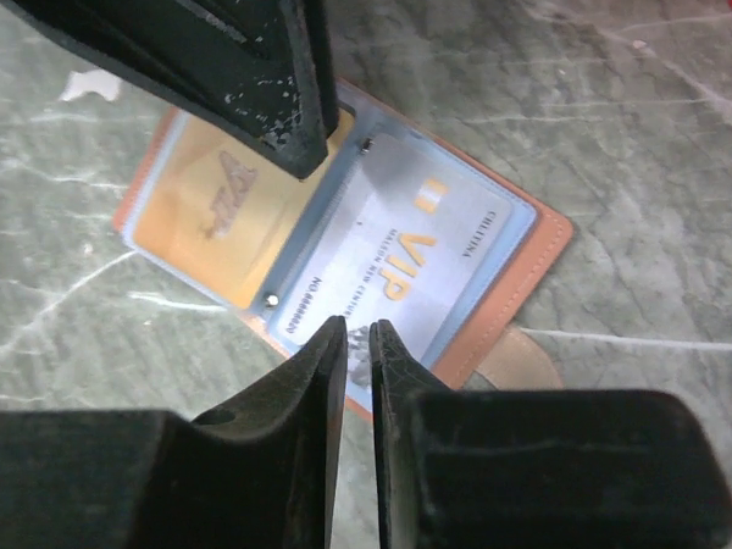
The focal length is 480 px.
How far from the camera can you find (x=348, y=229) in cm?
17.5

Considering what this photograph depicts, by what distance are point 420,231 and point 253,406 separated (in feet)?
0.335

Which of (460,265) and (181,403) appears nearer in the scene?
(460,265)

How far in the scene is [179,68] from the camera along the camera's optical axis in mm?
121

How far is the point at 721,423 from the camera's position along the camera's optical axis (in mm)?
156

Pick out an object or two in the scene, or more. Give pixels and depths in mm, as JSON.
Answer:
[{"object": "light blue credit card", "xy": [404, 251], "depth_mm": 170}, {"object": "orange card", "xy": [218, 204], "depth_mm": 182}]

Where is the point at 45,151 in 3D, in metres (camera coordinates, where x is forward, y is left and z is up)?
(0.228, 0.152, 0.058)

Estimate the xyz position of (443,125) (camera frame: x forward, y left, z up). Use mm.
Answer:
(174, -28, 55)

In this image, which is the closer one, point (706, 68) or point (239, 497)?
point (239, 497)

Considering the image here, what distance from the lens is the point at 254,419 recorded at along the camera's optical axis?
7.4cm

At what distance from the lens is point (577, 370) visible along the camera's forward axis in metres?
0.168

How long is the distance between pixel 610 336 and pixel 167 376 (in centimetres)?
18.4

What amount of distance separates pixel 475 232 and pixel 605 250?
4.5 centimetres

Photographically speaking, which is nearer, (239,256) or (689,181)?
(689,181)

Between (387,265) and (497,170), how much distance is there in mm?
52

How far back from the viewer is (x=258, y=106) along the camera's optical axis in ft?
0.420

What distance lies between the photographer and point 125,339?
22.4 centimetres

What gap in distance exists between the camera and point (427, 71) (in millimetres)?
174
